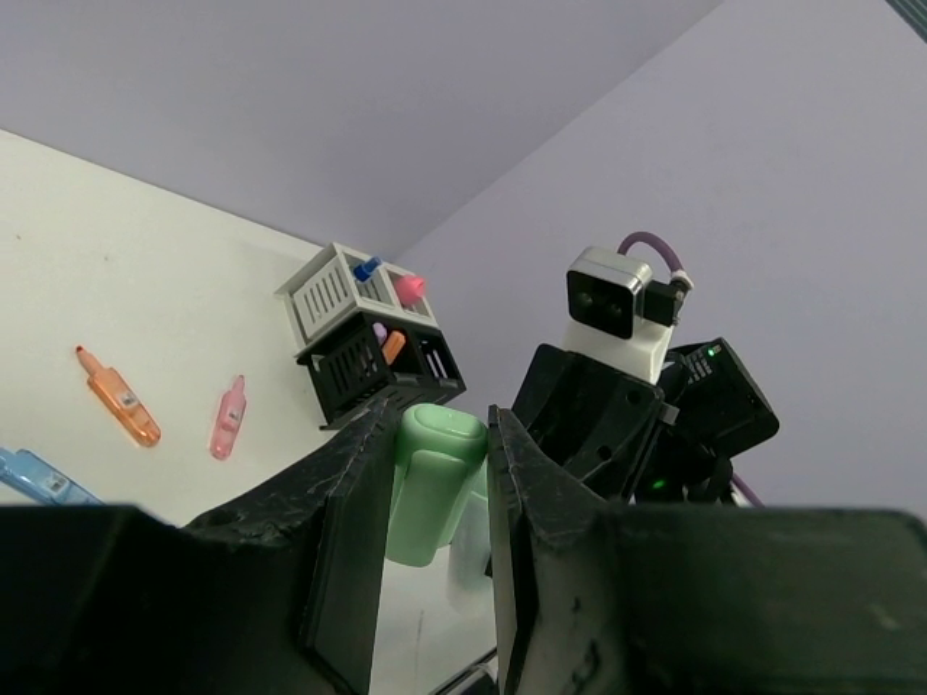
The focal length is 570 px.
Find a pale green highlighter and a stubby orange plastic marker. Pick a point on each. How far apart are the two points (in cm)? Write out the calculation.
Pale green highlighter: at (439, 440), depth ≈ 13.4 cm
Stubby orange plastic marker: at (105, 380), depth ≈ 52.7 cm
Offset across the image ≈ 32.9 cm
Depth offset = 52.7 − 13.4 = 39.3 cm
Distance = √(offset across the image² + depth offset²) = √(32.9² + 39.3²) = 51.3 cm
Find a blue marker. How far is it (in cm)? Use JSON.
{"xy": [26, 474], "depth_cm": 43.3}
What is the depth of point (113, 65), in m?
0.592
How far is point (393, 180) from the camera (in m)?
0.928
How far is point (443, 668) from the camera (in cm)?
70.1
